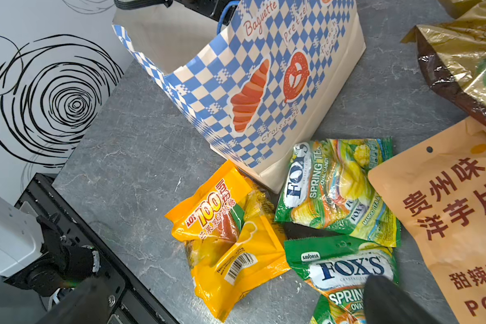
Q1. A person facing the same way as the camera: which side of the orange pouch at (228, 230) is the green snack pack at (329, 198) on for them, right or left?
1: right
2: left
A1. 1: right

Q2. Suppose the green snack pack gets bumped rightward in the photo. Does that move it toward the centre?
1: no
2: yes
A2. 1: no

